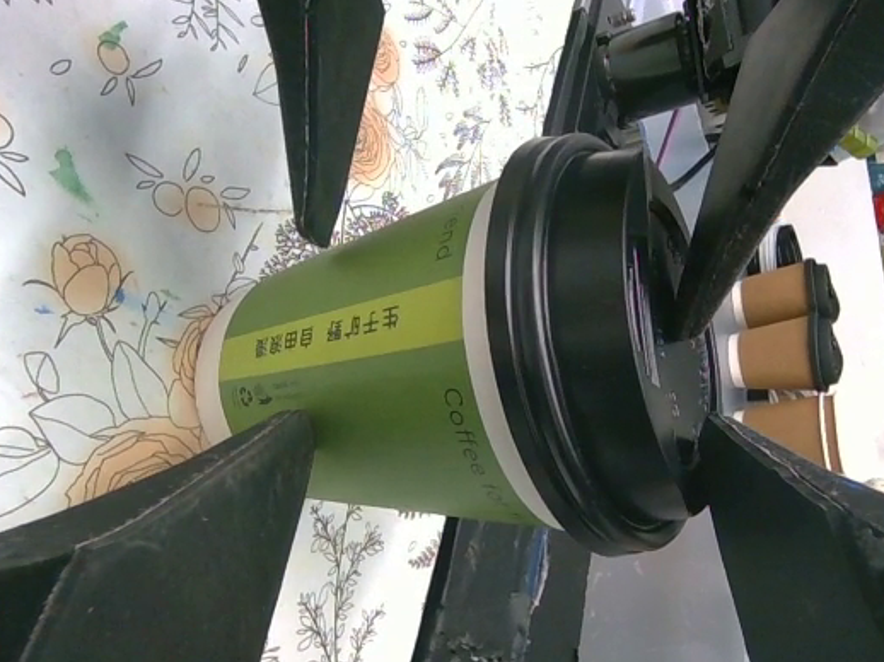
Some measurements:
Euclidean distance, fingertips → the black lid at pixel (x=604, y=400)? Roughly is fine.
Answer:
About 4 centimeters from the black lid at pixel (x=604, y=400).
